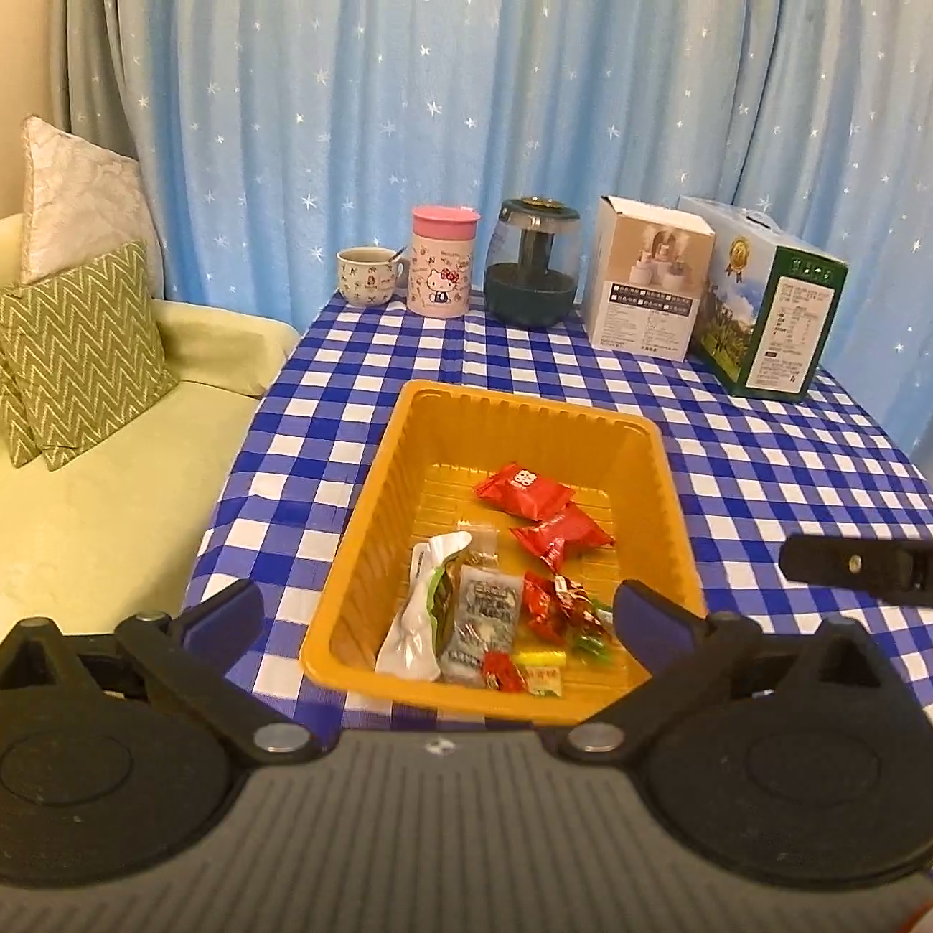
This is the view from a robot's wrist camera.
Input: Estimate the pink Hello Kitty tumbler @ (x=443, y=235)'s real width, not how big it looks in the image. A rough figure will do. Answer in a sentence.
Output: It's about 3 in across.
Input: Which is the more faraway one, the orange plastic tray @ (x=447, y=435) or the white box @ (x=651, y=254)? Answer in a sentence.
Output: It would be the white box.
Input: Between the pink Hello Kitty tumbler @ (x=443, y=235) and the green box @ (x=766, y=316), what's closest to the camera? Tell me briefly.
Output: The green box.
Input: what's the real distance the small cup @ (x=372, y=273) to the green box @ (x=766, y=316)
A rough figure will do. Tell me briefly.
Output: Around 20 in, point to point.
